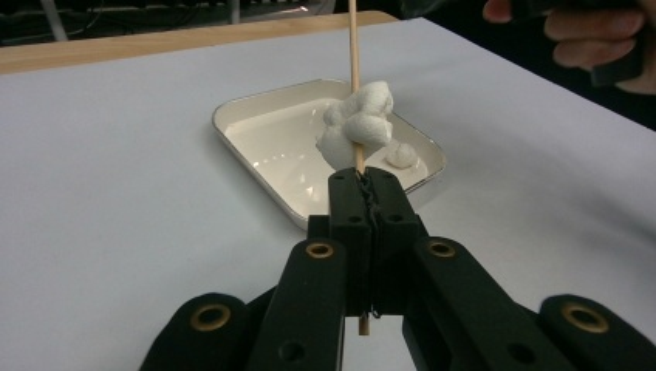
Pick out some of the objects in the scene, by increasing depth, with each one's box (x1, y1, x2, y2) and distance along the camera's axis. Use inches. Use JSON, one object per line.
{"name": "white marshmallow", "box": [385, 142, 418, 168], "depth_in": 11.1}
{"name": "white metal tray", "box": [214, 80, 446, 229], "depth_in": 11.2}

